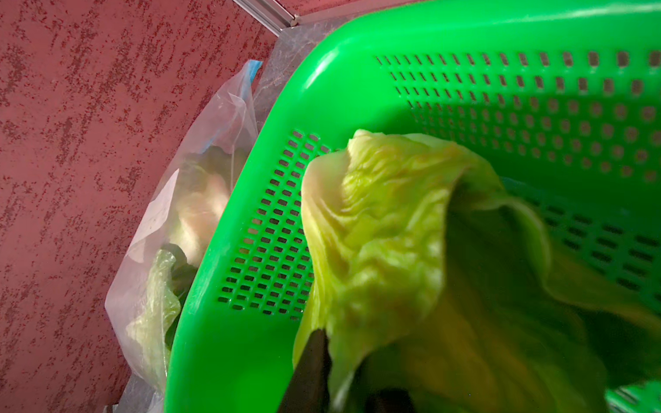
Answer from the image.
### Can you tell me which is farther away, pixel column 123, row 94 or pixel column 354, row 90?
pixel column 123, row 94

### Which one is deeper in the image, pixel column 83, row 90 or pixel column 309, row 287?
pixel column 83, row 90

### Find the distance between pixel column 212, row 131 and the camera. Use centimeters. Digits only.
29.7

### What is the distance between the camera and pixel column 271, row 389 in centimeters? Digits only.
22.4

